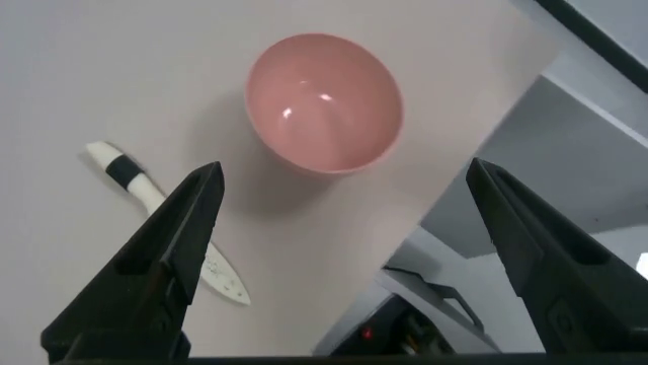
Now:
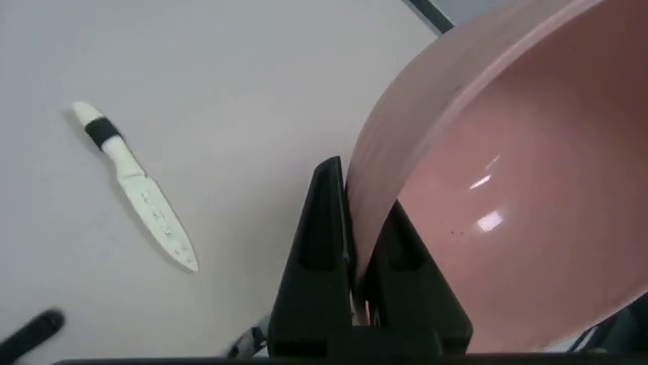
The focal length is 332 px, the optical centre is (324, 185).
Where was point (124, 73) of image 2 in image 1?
[129, 94]
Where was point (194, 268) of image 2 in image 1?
[246, 301]
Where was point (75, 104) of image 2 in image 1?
[89, 146]
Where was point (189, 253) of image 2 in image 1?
[239, 287]
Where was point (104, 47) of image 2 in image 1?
[102, 66]
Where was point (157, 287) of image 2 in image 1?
[215, 327]
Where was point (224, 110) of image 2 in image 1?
[242, 114]
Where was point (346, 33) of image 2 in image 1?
out of view
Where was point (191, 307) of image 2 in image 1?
[252, 341]
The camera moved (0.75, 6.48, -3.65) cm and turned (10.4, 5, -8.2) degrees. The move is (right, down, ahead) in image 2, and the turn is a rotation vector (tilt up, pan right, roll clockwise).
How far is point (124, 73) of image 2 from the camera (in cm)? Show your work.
In image 1: (129, 94)
Lens distortion: small
With the camera's turn undone = (129, 94) rotated by (-10.4, -5, 8.2) degrees = (108, 124)
Disparity in y = 124 − 73 = 51 px
Pixels from centre = 124 − 185 = -61 px
Depth = (focal length × move down − pixels from centre × move ahead) ÷ disparity = (332 × 6.48 − (-61) × (-3.65)) ÷ 51 = (2151.36 − 222.65) ÷ 51 = 1928.71 ÷ 51 = 37.8 cm
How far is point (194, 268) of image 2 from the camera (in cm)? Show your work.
In image 1: (246, 301)
Lens distortion: small
With the camera's turn undone = (246, 301) rotated by (-10.4, -5, 8.2) degrees = (184, 362)
Disparity in y = 362 − 268 = 94 px
Pixels from centre = 362 − 185 = 177 px
Depth = (focal length × move down − pixels from centre × move ahead) ÷ disparity = (332 × 6.48 − 177 × (-3.65)) ÷ 94 = (2151.36 − (-646.05)) ÷ 94 = 2797.41 ÷ 94 = 29.8 cm
